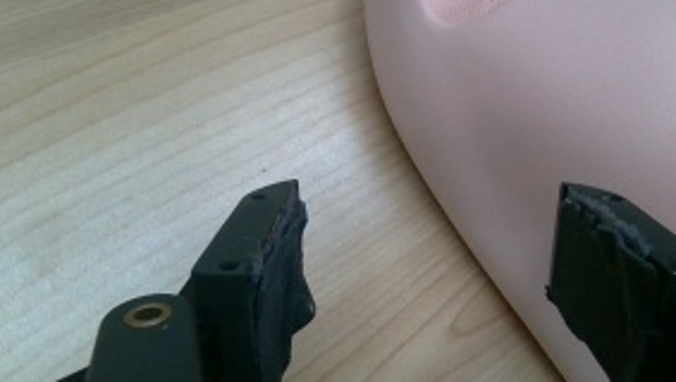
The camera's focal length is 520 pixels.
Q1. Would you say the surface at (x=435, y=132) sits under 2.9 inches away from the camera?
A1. no

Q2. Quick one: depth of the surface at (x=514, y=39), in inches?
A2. approx. 5.4 inches

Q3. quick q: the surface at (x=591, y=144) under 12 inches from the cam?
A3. yes

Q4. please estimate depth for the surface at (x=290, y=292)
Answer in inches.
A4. approx. 3.7 inches

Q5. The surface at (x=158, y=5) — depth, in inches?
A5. approx. 6.7 inches

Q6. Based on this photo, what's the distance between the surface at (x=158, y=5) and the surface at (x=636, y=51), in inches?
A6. approx. 5.5 inches

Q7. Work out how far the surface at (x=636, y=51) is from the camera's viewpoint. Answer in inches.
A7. approx. 4.9 inches

